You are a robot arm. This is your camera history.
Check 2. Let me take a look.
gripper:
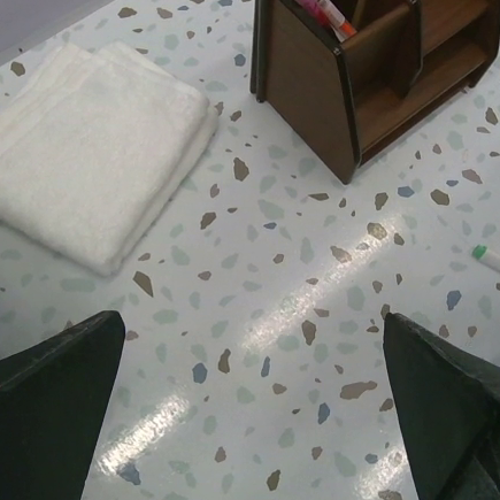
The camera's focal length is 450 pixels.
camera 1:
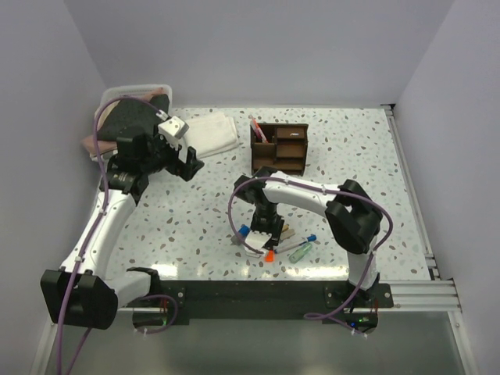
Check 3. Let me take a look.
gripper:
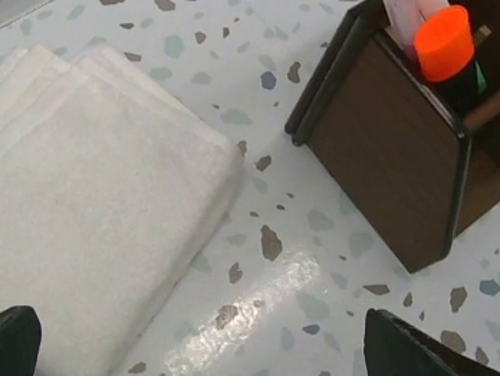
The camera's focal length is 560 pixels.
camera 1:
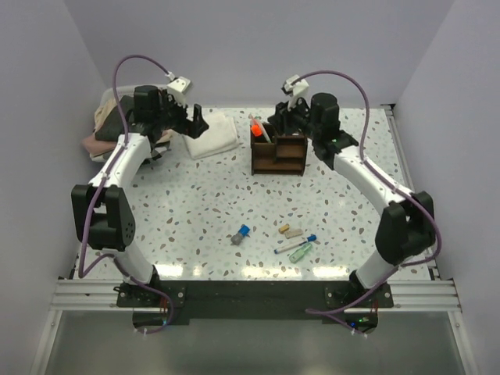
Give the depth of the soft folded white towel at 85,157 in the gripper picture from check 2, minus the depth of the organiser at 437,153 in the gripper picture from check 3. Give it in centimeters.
10.0 cm
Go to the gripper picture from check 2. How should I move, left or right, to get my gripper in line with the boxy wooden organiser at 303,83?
right
